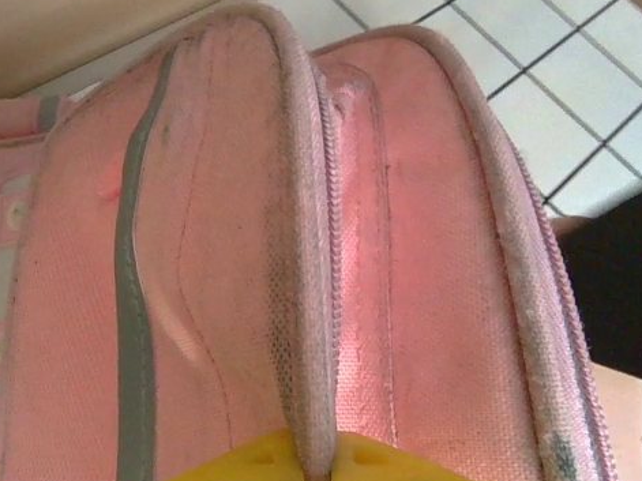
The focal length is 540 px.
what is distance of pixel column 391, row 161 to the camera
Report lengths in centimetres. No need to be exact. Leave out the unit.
12

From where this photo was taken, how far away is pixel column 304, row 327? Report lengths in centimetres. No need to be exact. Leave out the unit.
8

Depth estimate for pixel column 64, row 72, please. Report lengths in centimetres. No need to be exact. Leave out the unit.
42

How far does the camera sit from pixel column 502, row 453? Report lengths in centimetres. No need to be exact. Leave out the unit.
9

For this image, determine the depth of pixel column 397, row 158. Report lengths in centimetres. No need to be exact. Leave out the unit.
12

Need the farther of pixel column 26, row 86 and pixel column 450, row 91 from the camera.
pixel column 26, row 86

